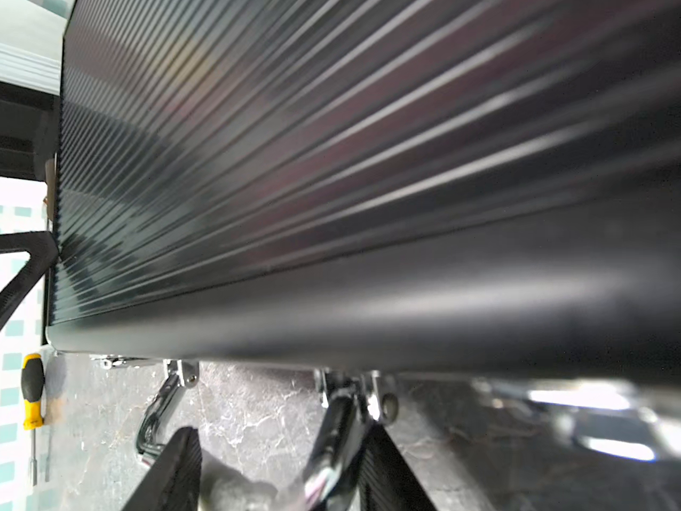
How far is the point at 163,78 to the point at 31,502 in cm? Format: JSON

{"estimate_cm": 76.2}

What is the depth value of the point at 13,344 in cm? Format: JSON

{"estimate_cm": 59.4}

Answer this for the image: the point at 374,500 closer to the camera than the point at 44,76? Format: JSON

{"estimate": true}

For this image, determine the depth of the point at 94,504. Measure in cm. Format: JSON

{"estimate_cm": 29.5}

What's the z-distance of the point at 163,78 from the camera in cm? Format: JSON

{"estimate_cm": 10.8}

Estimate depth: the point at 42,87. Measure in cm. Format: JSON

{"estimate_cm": 27.4}

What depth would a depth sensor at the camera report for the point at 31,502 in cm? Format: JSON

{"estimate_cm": 52.0}

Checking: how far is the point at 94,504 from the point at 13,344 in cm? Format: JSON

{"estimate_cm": 51.2}

